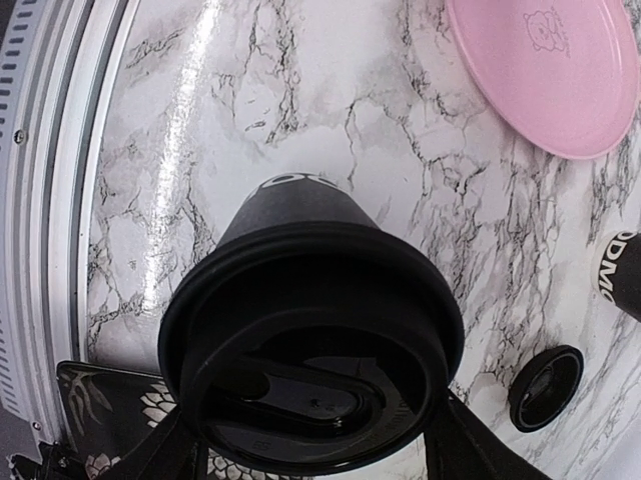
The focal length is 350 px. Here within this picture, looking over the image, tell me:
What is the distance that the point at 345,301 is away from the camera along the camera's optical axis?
67 mm

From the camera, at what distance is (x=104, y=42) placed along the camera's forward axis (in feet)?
0.575

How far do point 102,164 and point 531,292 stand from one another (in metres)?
0.328

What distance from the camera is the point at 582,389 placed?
0.896 ft

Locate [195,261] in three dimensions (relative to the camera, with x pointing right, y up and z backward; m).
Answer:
(-0.074, -0.015, -0.211)

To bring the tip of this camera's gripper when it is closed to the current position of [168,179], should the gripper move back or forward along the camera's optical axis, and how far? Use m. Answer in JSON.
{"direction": "forward", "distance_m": 0.105}

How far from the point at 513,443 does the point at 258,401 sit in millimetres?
348

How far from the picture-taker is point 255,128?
0.644ft

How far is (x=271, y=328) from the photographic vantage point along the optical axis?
65 mm

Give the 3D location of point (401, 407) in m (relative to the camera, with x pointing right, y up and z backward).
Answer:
(0.023, -0.044, -0.081)

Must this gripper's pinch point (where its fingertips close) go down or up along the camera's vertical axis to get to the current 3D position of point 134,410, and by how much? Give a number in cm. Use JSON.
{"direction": "down", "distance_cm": 8.3}

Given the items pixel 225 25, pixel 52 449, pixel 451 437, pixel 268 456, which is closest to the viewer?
pixel 451 437

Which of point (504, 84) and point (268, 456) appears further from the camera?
point (504, 84)

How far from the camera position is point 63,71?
17.6 cm

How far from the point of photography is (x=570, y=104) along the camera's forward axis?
20.1 cm

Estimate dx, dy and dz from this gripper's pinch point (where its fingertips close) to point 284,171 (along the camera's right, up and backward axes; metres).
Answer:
(-0.018, 0.091, -0.110)

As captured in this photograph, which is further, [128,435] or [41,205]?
[128,435]

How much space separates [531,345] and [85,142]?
1.245 ft

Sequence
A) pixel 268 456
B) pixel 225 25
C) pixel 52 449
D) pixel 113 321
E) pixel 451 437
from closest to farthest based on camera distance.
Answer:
pixel 451 437 → pixel 268 456 → pixel 225 25 → pixel 113 321 → pixel 52 449

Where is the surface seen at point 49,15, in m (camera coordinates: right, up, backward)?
(-0.192, 0.163, -0.164)

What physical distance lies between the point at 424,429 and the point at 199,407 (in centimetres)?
5.7

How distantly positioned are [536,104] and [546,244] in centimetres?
10.8

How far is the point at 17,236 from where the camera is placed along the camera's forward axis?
19.7 centimetres

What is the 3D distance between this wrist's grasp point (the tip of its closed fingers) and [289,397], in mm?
19

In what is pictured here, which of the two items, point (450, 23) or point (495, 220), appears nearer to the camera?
point (450, 23)

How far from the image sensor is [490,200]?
217 millimetres
